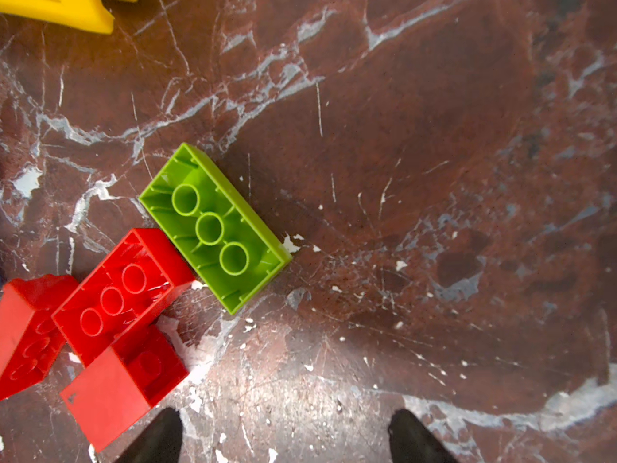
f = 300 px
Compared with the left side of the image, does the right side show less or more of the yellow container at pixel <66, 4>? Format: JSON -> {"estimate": "less"}
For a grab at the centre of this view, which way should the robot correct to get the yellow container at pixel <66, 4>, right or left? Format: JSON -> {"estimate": "left"}
